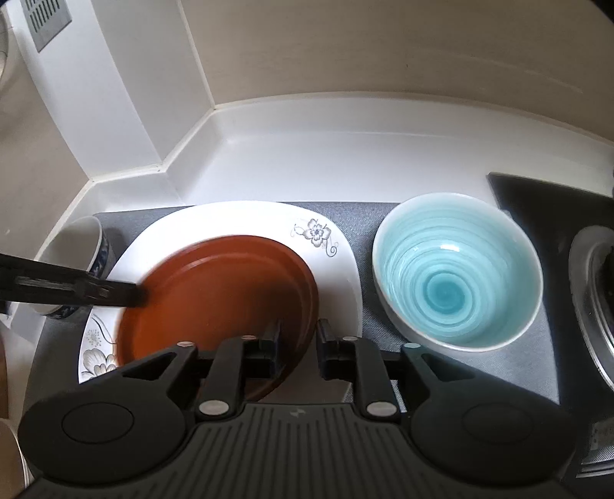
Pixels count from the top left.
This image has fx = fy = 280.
[INFO] farther from viewpoint the spot at (536, 171) vs the brown plate located at (230, 291): The spot at (536, 171).
[INFO] depth reading for the spot at (104, 140): 25.2 cm.
[INFO] distance camera to the spot at (434, 425): 4.8 cm.
[INFO] dist the brown plate located at (230, 291) to the spot at (345, 15): 31.0 cm.
